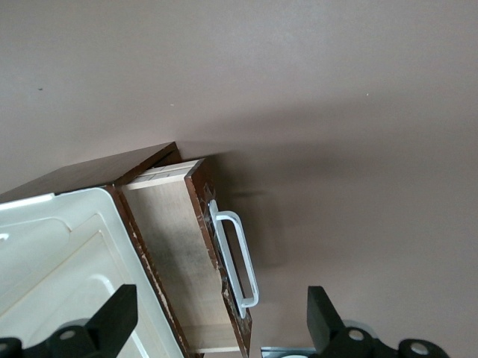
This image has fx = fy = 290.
[request] Please check if the fingers are aligned to the white handle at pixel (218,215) within 21 mm. Reply YES or NO.
[reply] NO
[request] Would the gripper still be short of the white handle after advancing 500 mm in the direction it points? Reply YES or NO.
[reply] NO
